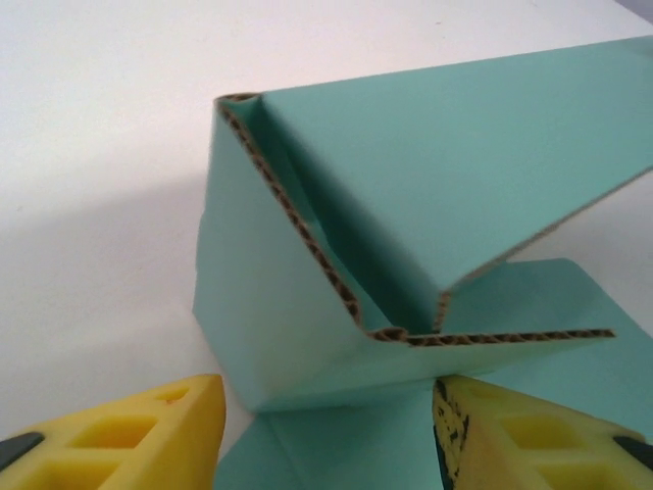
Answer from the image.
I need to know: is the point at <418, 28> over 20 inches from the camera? No.
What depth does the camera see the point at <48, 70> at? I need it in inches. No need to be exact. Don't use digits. Eight inches.
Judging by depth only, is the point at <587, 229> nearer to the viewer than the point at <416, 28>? Yes.
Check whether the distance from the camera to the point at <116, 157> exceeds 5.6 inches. Yes.
